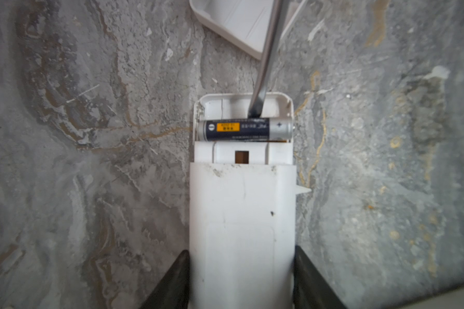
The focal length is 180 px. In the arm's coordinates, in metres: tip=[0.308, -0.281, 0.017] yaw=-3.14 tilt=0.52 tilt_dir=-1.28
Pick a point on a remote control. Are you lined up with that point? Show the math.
Remote control: at (242, 213)
Going straight down, the gripper lands at: (238, 259)
Error right in the picture ≈ 0.005 m
Error up in the picture ≈ 0.026 m
Picture right, in the arm's axes = (cos(yaw), sin(yaw)) = (cos(-3.14), sin(-3.14)) = (-1.000, -0.002)
Picture up, in the arm's axes = (-sin(yaw), cos(yaw)) = (0.002, -1.000)
Move = error right × picture right + error up × picture up = 0.005 × (-1.000, -0.002) + 0.026 × (0.002, -1.000) = (-0.005, -0.026) m
New position = tip + move = (0.308, -0.281) + (-0.005, -0.026) = (0.303, -0.307) m
Distance to move = √((-0.005)² + (-0.026)²) = 0.026 m
Lined up (within 0.02 m)? 0.026 ≥ 0.02, so no
